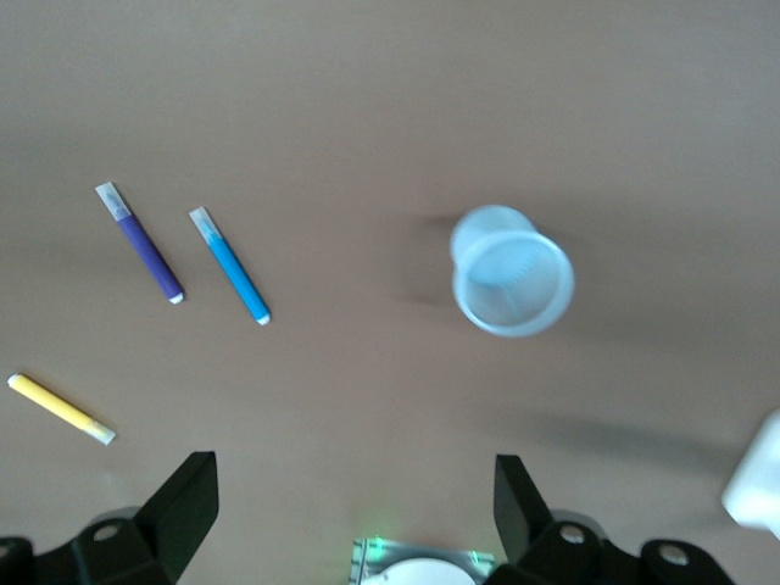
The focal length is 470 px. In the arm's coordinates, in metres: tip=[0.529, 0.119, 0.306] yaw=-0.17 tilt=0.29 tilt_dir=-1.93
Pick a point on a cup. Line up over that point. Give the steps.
Cup: pixel (513, 279)
Where the gripper would land: (396, 228)
Offset right in the image ≈ 0.115 m
Offset up in the image ≈ -0.047 m
Image right, in the arm's axes = (cos(yaw), sin(yaw)) = (cos(-0.17), sin(-0.17)) = (0.986, -0.169)
Image up, in the arm's axes = (-sin(yaw), cos(yaw)) = (0.169, 0.986)
Move = offset right × image right + offset up × image up = 0.115 × (0.986, -0.169) + (-0.047) × (0.169, 0.986) = (0.105, -0.066) m
Goal = tip + move = (0.529, 0.119) + (0.105, -0.066) = (0.634, 0.053) m
Distance to move = √(0.105² + (-0.066)²) = 0.124 m
Lined up already (within 0.02 m)? 0.124 ≥ 0.02, so no
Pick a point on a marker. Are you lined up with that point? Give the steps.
Marker: pixel (106, 191)
Where the gripper would land: (396, 228)
Offset right in the image ≈ -0.276 m
Offset up in the image ≈ 0.036 m
Image right, in the arm's axes = (cos(yaw), sin(yaw)) = (cos(-0.17), sin(-0.17)) = (0.986, -0.169)
Image up, in the arm's axes = (-sin(yaw), cos(yaw)) = (0.169, 0.986)
Move = offset right × image right + offset up × image up = -0.276 × (0.986, -0.169) + 0.036 × (0.169, 0.986) = (-0.266, 0.082) m
Goal = tip + move = (0.529, 0.119) + (-0.266, 0.082) = (0.263, 0.201) m
Distance to move = √((-0.266)² + 0.082²) = 0.278 m
Lined up (within 0.02 m)? 0.278 ≥ 0.02, so no
